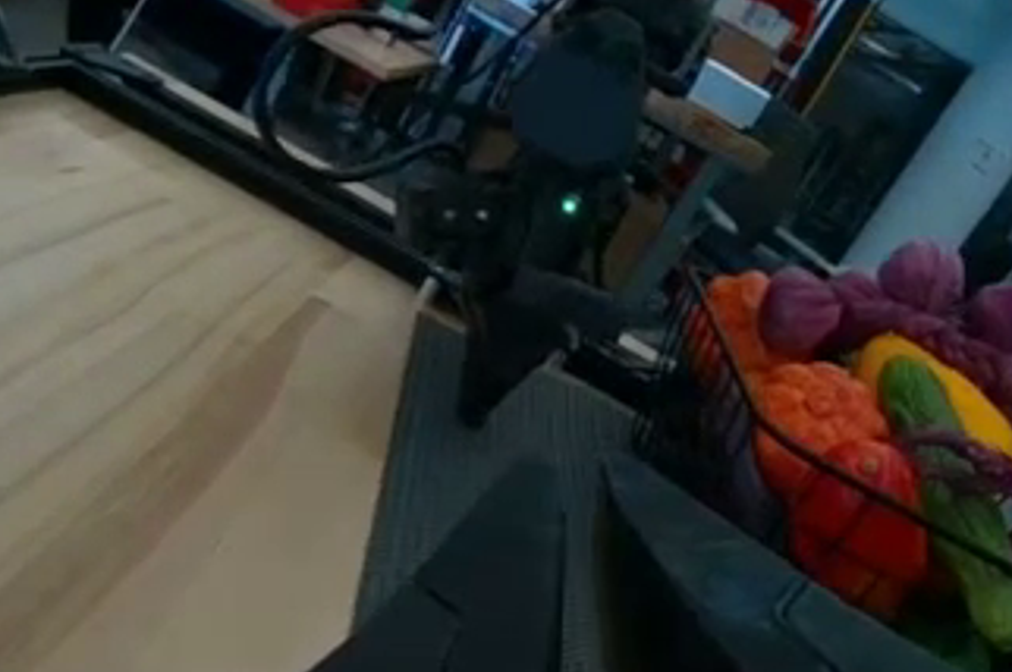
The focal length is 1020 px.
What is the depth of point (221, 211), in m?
0.69
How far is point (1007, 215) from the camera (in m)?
4.61
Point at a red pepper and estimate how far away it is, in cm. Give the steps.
Location: (853, 538)
Endpoints: (808, 487), (925, 554)
Size in pixels = √((925 - 808)² + (554 - 487)²) = 135 px
Real size ≈ 6.1 cm
Depth = focal length · real size / size in pixels = 1020 · 6.1 / 135 = 46.1 cm
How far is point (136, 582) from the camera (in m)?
0.34
